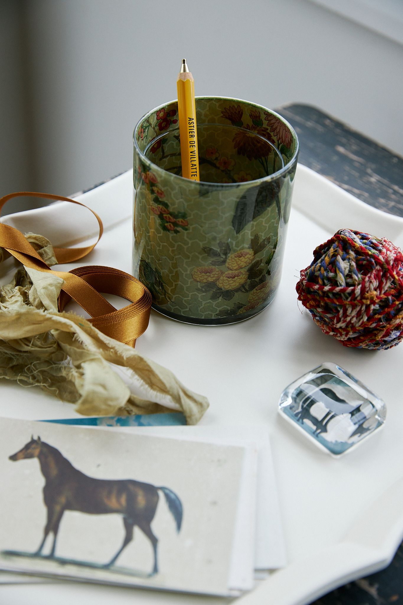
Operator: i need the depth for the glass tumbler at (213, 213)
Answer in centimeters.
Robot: 42.2 cm.
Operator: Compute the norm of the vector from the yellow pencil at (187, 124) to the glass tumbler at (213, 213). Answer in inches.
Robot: 2.4 in.
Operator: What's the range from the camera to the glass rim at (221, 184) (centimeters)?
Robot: 40.6 cm.
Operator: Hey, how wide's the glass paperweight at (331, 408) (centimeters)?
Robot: 5.2 cm.
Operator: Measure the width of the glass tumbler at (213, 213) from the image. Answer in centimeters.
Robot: 8.3 cm.
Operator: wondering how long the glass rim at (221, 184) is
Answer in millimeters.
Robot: 83 mm.
